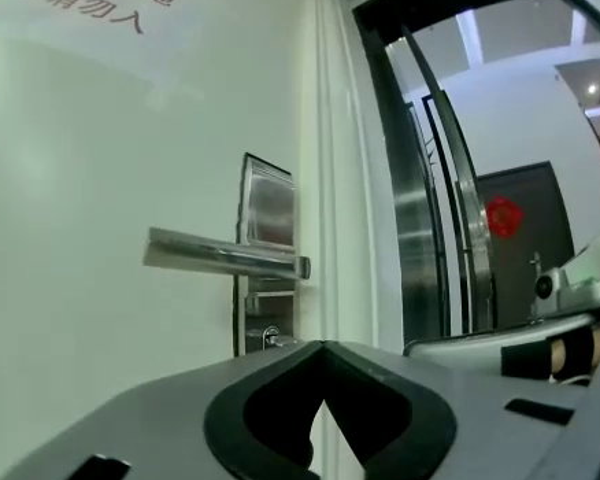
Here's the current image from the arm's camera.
Operator: Is the key seen at (274, 338) nearer to the camera than the surface at (508, 264), or the other way round?
Robot: The surface at (508, 264) and the key seen at (274, 338) differ in depth, and the closer of them is the key seen at (274, 338).
Operator: Is the surface at (504, 184) nearer to the camera than the surface at (392, 246), or the other way round?
Robot: The surface at (392, 246) and the surface at (504, 184) differ in depth, and the closer of them is the surface at (392, 246).
Operator: Is the surface at (258, 73) nearer to the camera than the surface at (256, 335), or the other way round?
Robot: The surface at (256, 335) and the surface at (258, 73) differ in depth, and the closer of them is the surface at (256, 335).
Operator: Estimate the distance from the camera to the surface at (352, 178).
Robot: In camera coordinates, the surface at (352, 178) has a depth of 297mm.
